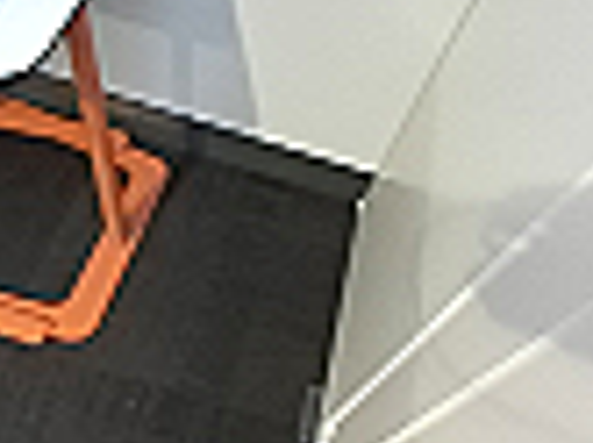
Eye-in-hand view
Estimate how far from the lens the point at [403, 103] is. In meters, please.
approximately 1.215m
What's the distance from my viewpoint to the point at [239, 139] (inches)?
approximately 51.3in
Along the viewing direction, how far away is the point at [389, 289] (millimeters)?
approximately 1043mm
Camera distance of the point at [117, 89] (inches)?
approximately 49.8in
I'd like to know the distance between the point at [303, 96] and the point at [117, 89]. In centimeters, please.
approximately 36.8cm
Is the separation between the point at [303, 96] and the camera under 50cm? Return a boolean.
false
